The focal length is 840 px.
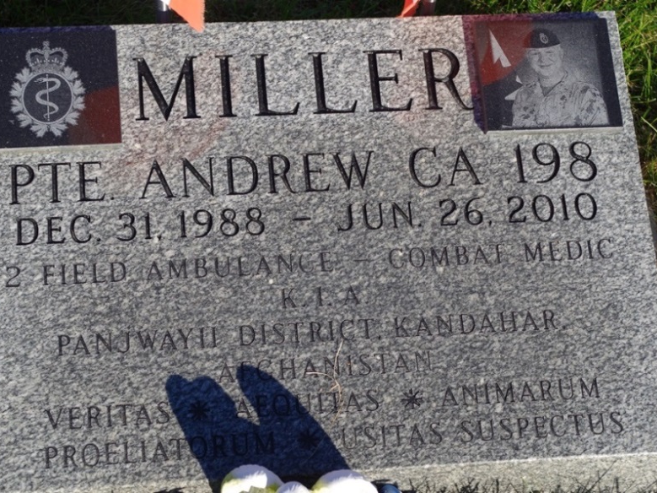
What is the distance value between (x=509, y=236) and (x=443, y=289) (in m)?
0.32

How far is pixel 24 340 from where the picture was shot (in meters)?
2.86

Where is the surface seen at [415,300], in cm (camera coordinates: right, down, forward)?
(31, 19, 296)

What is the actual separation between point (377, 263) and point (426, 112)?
62 centimetres

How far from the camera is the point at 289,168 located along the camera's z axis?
121 inches

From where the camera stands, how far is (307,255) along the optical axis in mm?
2993

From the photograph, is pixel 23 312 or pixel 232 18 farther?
pixel 232 18

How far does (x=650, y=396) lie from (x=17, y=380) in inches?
85.2

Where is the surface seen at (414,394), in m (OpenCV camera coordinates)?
(0.29, 0.51, 2.89)

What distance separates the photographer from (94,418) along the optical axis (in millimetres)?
2815

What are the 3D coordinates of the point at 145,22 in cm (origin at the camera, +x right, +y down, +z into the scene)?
(-81, -99, 375)

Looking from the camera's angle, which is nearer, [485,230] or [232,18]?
[485,230]

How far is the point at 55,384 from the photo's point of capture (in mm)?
2836

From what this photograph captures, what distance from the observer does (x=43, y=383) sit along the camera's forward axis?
2.83m

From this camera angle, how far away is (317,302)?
2.95 meters

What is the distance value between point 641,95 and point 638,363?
1438 mm

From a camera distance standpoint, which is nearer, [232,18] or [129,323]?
[129,323]

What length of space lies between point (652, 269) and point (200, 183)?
166 centimetres

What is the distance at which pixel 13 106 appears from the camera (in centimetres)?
299

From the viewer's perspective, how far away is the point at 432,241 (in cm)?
302

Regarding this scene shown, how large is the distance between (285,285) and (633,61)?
2.06 metres
